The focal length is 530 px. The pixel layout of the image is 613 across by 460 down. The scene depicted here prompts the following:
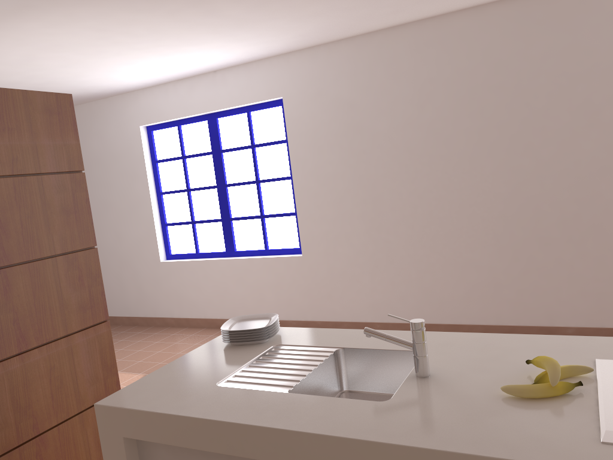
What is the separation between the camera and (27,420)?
242 centimetres

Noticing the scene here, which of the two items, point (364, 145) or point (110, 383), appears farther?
point (364, 145)

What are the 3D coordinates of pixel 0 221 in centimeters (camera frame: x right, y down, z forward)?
(-136, -4, 236)

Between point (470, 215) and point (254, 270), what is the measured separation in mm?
2095

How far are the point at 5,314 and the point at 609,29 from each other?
12.9ft

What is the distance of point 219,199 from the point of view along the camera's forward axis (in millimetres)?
5291

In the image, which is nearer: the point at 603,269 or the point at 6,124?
the point at 6,124

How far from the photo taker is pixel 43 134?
2576 millimetres

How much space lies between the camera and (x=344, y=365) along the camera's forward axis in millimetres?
1964

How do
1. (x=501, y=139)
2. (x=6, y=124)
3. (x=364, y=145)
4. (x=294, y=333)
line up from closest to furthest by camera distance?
1. (x=294, y=333)
2. (x=6, y=124)
3. (x=501, y=139)
4. (x=364, y=145)

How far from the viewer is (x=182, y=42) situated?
12.7ft

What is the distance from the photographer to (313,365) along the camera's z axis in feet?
6.00

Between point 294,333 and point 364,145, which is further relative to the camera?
point 364,145

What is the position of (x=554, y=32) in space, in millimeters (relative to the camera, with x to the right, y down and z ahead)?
(1711, -1367, 3669)

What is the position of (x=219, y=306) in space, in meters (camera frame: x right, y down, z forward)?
(-0.88, 0.77, 5.37)

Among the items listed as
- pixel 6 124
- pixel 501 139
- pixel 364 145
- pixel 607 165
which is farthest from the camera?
pixel 364 145

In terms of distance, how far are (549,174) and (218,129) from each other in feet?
9.85

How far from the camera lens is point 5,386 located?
2.34m

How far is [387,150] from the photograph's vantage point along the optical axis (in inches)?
171

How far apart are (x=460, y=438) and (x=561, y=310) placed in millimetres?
3090

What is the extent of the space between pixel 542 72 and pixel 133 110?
389cm

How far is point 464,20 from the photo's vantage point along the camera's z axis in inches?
154

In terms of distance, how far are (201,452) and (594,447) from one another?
3.46 feet
